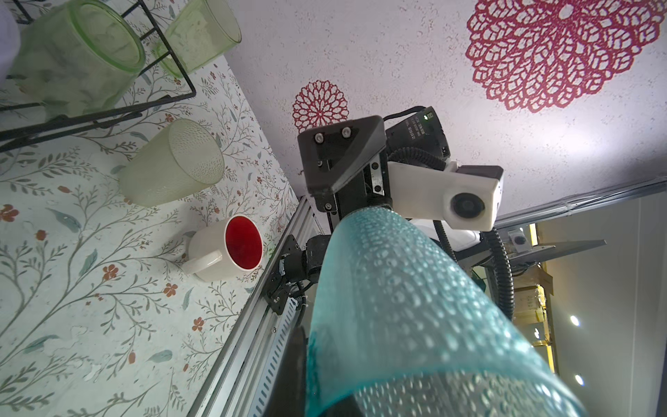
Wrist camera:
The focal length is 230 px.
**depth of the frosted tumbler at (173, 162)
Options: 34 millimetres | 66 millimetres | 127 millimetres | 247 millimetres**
247 millimetres

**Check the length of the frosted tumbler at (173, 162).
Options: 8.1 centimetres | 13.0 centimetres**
13.0 centimetres

